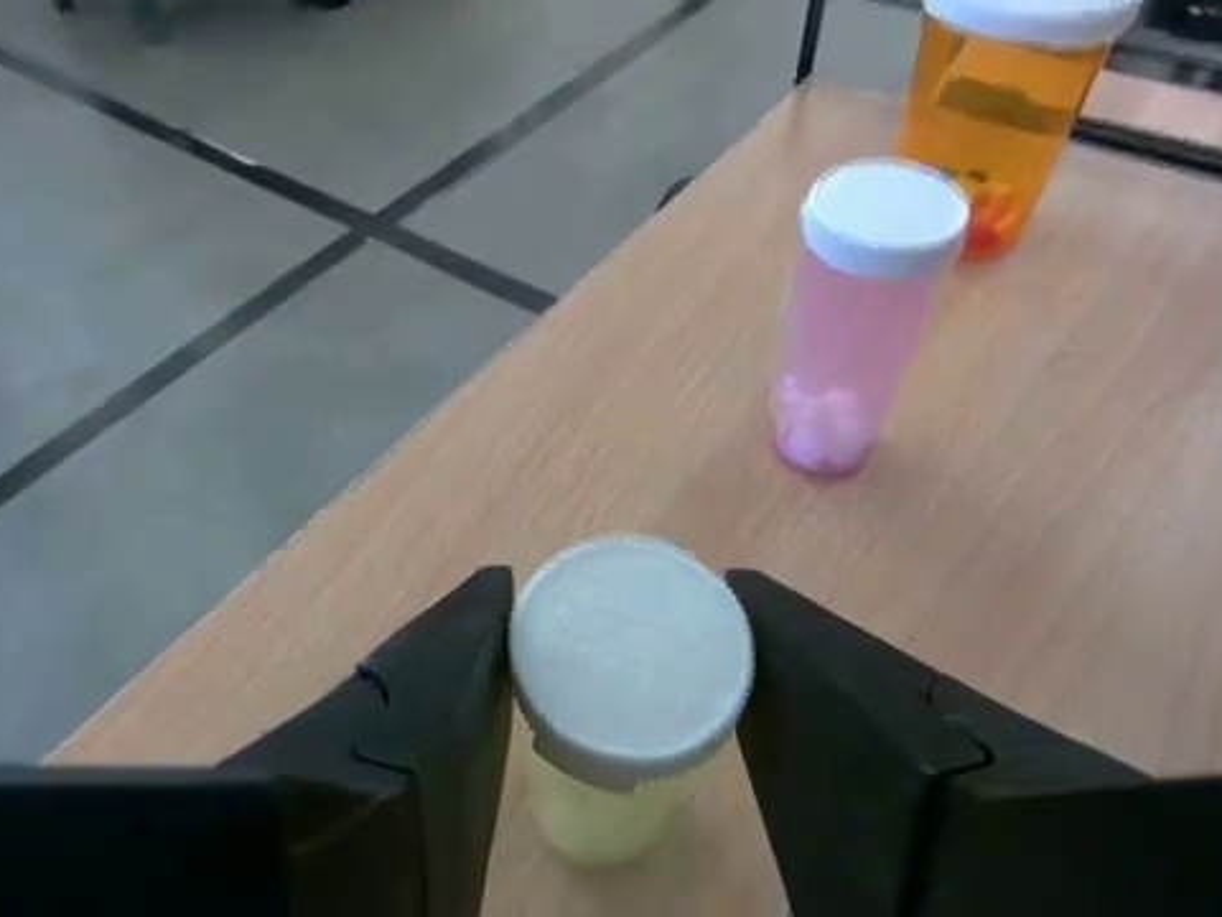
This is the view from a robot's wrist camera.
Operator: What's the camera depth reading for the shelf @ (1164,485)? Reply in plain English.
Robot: Its depth is about 17 centimeters.
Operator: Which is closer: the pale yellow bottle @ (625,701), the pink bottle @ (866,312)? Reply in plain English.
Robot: The pale yellow bottle.
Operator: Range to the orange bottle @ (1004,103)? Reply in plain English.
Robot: 19 centimeters.
